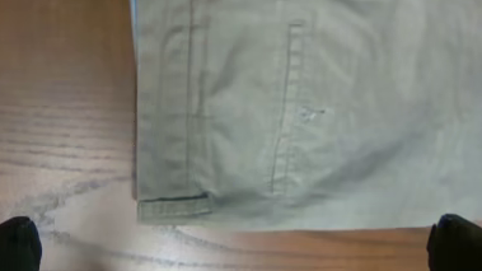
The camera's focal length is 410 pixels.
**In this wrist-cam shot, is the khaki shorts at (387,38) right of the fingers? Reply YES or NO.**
YES

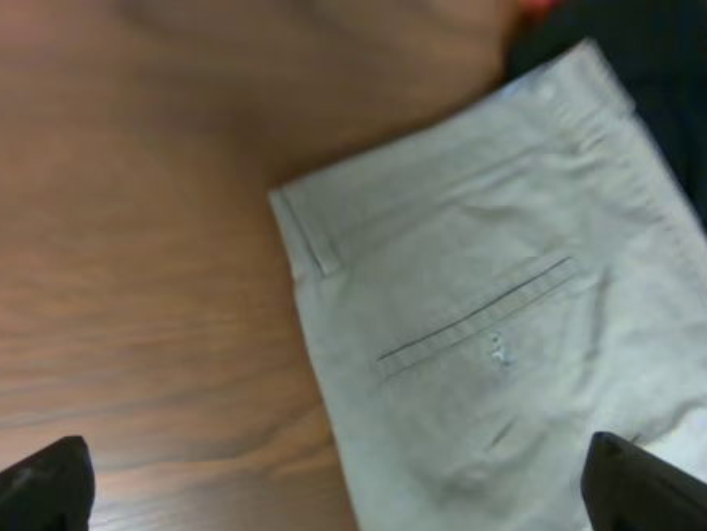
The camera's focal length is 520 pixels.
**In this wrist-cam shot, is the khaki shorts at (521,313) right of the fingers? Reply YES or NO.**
YES

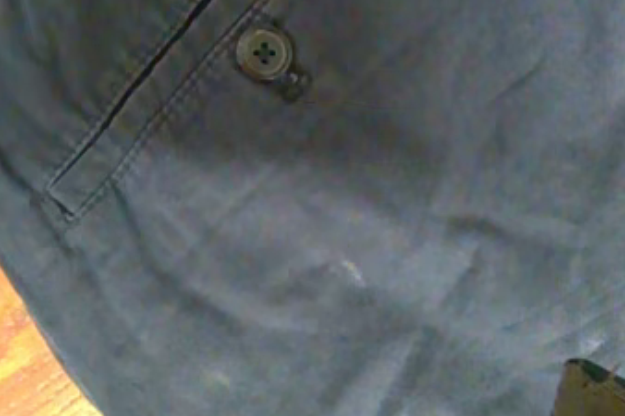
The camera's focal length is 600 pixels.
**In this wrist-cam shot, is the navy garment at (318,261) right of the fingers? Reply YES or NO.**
YES

